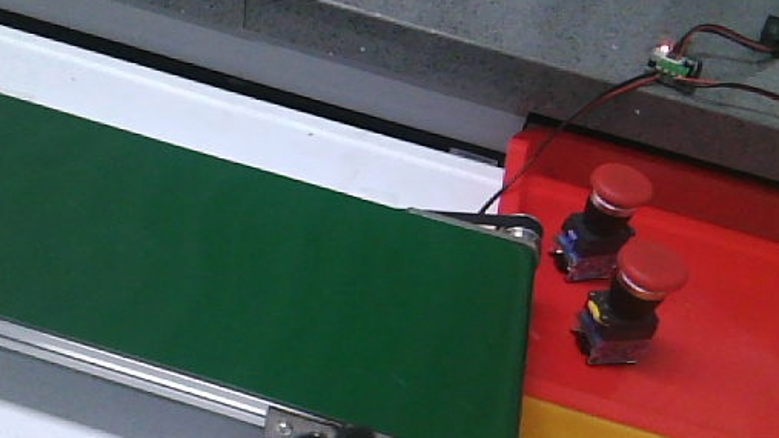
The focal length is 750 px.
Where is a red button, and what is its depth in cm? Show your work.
Position in the image: (650, 268)
Opposite edges: (619, 268), (687, 268)
Apparent span = 687 - 619 = 68 px
Actual span ≈ 3.6 cm
Distance from the camera = focal length · actual span / apparent span = 750 · 3.6 / 68 = 39.7 cm
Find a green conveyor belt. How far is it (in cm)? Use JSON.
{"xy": [329, 303], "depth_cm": 37.5}
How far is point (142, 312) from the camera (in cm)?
35.4
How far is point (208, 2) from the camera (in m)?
0.548
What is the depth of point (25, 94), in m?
0.561
